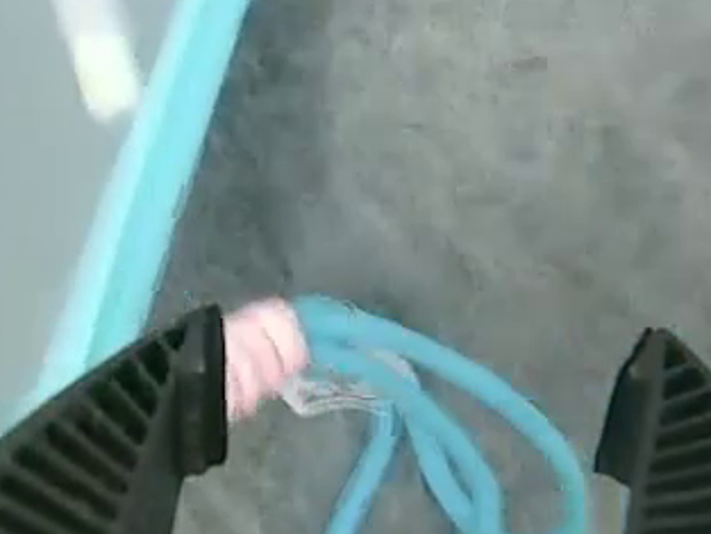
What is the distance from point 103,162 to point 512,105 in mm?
99

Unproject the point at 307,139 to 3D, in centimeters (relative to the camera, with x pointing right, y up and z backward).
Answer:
(-1.1, 3.0, -23.8)

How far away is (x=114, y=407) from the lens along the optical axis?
11.4 cm

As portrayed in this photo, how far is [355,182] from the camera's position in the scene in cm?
23.9

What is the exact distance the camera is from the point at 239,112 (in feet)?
0.772

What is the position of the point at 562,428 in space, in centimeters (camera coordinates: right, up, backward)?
(4.7, -3.7, -24.1)

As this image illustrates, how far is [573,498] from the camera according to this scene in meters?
0.240

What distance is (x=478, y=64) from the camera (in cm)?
24.9

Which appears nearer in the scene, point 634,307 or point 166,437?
point 166,437

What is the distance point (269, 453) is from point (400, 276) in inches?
1.95

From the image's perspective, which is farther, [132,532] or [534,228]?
[534,228]

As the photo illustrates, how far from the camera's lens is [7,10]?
0.225 metres

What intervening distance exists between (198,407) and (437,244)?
0.411 feet

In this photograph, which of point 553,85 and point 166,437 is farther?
point 553,85

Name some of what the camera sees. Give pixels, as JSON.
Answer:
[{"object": "pink bead", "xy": [260, 355]}, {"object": "teal cord", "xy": [450, 476]}]

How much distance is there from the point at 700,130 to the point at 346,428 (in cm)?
11.6

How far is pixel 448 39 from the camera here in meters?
0.248

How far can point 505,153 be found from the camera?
0.247 m
